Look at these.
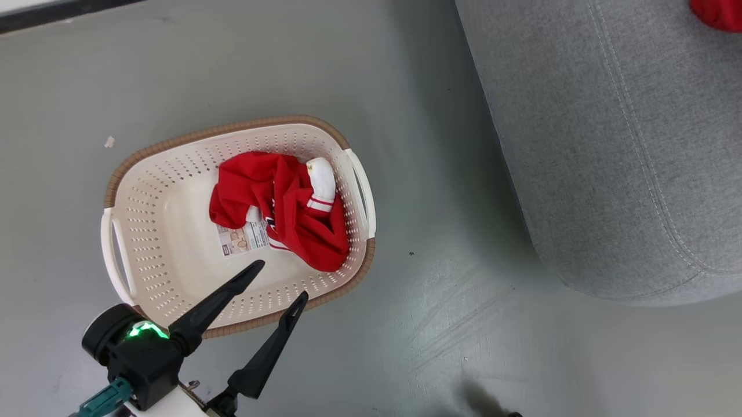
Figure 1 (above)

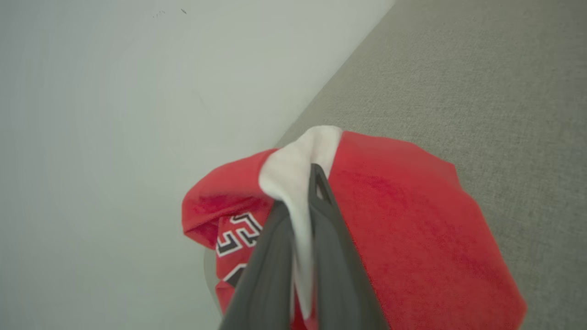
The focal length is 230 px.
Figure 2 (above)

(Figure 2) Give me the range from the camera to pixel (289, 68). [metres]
0.44 m.
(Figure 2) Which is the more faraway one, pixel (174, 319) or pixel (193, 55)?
Pixel (174, 319).
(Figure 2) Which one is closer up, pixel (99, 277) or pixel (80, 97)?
Pixel (80, 97).
